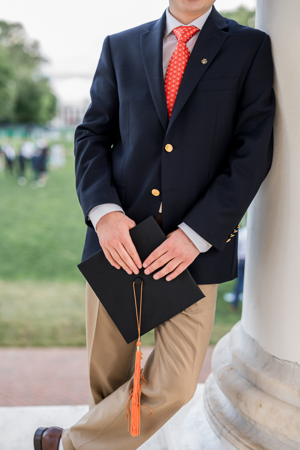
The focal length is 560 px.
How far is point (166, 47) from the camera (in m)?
1.511
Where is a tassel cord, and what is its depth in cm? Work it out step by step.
Position in the image: (136, 381)
Edge pixels: (135, 435), (142, 281)
Size in pixels = √((142 - 135)² + (435 - 281)²) = 154 px
Physical size ≈ 40.7 cm
Distance from the camera = focal length × physical size / size in pixels = 560 × 40.7 / 154 = 148.0 cm
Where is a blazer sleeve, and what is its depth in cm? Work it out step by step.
Position in the image: (240, 156)
Edge pixels: (213, 244), (269, 37)
Size in pixels = √((269 - 213)² + (244 - 37)²) = 214 px
Physical size ≈ 53.9 cm
Distance from the camera = focal length × physical size / size in pixels = 560 × 53.9 / 214 = 141.0 cm
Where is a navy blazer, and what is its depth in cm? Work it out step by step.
Position in the image: (193, 132)
Edge pixels: (196, 280), (214, 8)
Size in pixels = √((214 - 196)² + (280 - 8)²) = 273 px
Physical size ≈ 71.0 cm
Distance from the camera = focal length × physical size / size in pixels = 560 × 71.0 / 273 = 145.6 cm
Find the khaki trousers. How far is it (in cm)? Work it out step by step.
Position in the image: (157, 374)
Edge pixels: (71, 448), (217, 285)
Size in pixels = √((217 - 71)² + (448 - 285)²) = 219 px
Physical size ≈ 60.1 cm
Distance from the camera = focal length × physical size / size in pixels = 560 × 60.1 / 219 = 153.7 cm
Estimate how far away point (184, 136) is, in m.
1.442
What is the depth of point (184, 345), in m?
1.491
